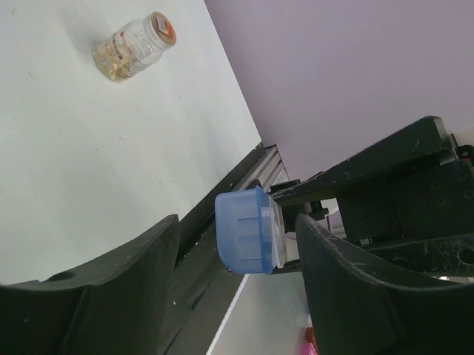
[request] The round jar at column 135, row 47 — real length? In centimetres, please.
[reply] 10.4 cm.
[request] what is distance of the round jar at column 135, row 47 to the camera
In centimetres, please.
[reply] 32.6 cm.
